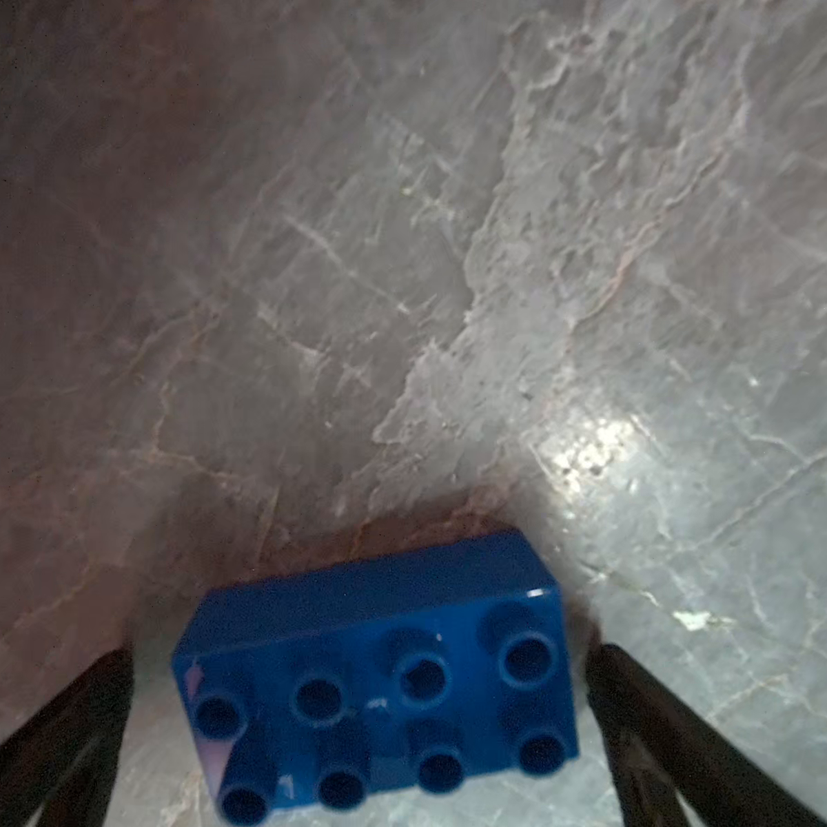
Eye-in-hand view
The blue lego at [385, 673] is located 23 millimetres from the end effector's fingertips.
